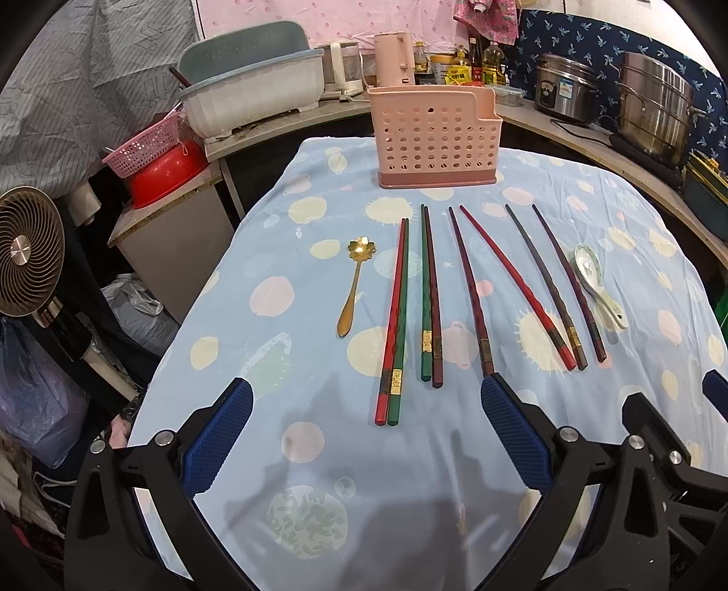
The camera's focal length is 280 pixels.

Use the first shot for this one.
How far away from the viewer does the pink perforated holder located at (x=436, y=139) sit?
Approximately 33 centimetres.
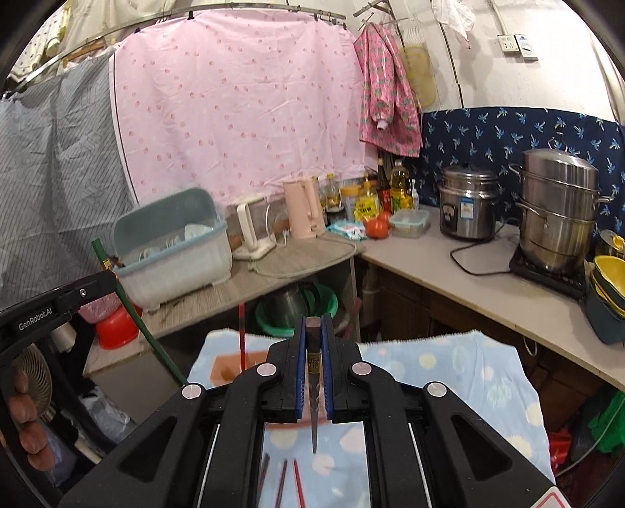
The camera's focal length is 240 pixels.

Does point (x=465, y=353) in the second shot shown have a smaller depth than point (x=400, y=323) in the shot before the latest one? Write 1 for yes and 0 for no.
0
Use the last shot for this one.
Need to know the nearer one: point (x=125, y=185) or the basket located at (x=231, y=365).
The basket located at (x=231, y=365).
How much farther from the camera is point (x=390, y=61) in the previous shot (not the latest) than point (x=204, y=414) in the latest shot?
68 centimetres.
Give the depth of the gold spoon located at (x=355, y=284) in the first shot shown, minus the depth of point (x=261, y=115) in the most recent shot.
-59 centimetres.
